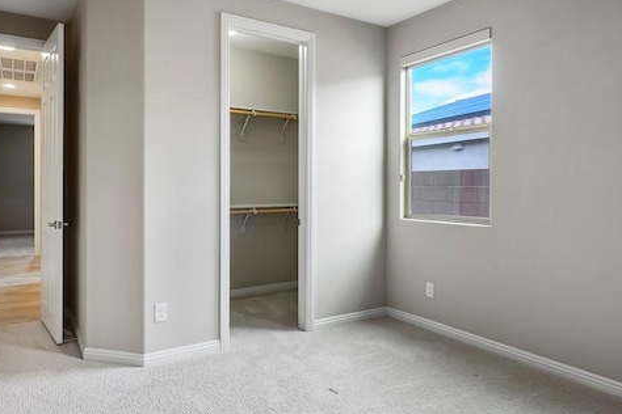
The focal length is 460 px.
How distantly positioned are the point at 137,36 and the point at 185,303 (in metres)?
1.76

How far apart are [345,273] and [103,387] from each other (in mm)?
2044

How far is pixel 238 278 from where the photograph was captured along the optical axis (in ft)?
15.3

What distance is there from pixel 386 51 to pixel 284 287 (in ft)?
8.55

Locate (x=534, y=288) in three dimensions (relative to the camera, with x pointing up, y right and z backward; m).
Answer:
(-0.52, 1.41, -3.01)

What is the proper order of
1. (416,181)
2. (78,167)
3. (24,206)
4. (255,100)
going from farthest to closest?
1. (24,206)
2. (255,100)
3. (416,181)
4. (78,167)

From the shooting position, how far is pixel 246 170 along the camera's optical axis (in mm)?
4647

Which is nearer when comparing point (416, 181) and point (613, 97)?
point (613, 97)

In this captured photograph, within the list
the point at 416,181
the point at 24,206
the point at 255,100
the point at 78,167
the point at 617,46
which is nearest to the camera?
the point at 617,46

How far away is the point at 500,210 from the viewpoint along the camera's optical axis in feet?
10.5

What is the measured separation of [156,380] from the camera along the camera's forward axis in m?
2.62

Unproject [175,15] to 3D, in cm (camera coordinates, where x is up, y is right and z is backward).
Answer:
(126, -89, -291)

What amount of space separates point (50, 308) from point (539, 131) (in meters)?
3.63

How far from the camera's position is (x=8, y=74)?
521cm

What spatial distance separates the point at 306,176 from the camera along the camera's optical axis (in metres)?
3.61

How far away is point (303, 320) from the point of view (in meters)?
3.63

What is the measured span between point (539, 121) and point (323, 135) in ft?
4.94

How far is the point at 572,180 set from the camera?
2815 mm

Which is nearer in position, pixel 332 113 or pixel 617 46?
pixel 617 46

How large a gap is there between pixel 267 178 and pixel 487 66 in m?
2.36

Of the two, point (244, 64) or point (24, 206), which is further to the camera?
point (24, 206)

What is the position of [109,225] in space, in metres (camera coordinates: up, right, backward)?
(-0.12, -1.31, -2.87)

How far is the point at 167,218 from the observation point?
2.92 m
